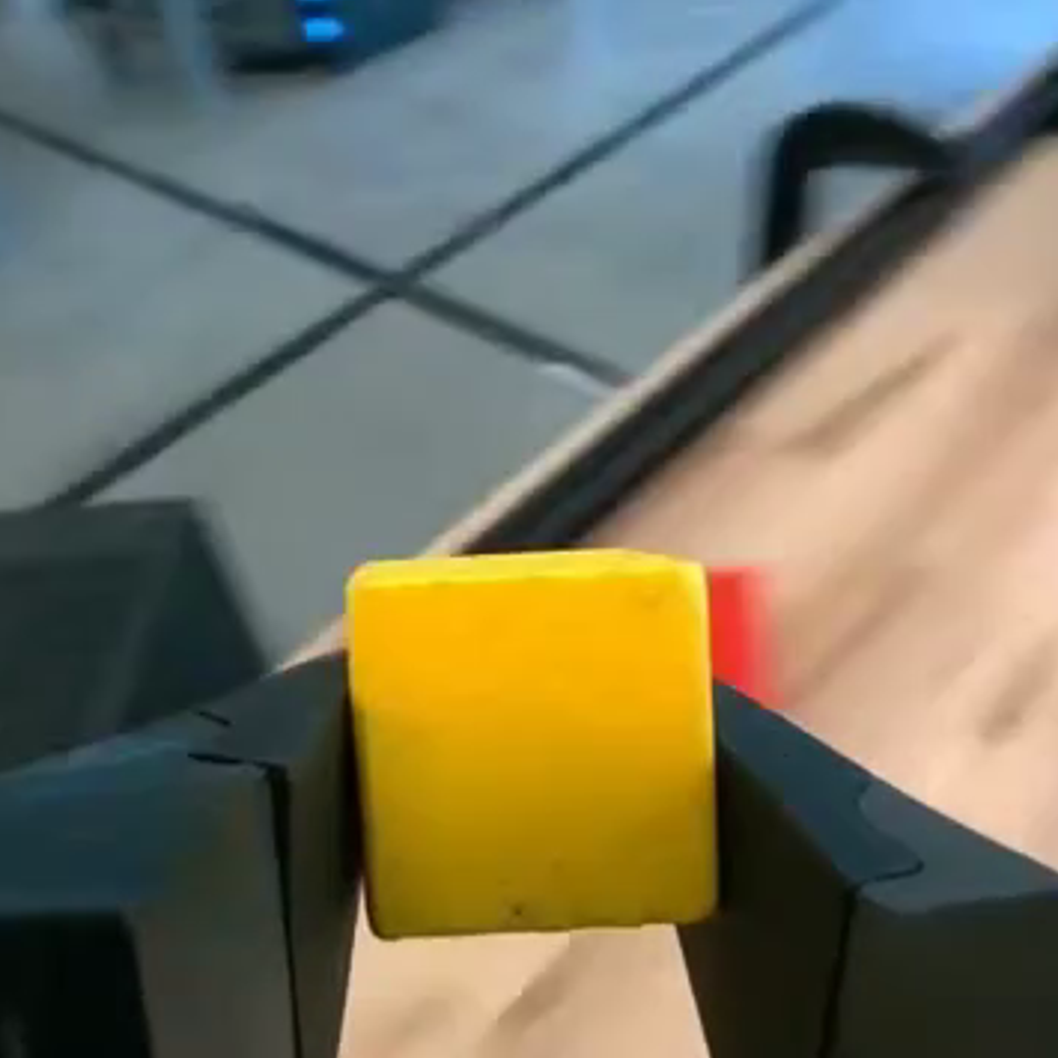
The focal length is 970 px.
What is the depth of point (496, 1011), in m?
0.252
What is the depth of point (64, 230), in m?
2.694
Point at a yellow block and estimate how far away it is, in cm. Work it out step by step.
Location: (529, 737)
Endpoints: (359, 750), (710, 733)
Apparent size = √((710 - 359)² + (750 - 733)²) = 351 px
Physical size ≈ 3.0 cm
Depth = focal length · physical size / apparent size = 970 · 3.0 / 351 = 8.3 cm
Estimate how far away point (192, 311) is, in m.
2.258
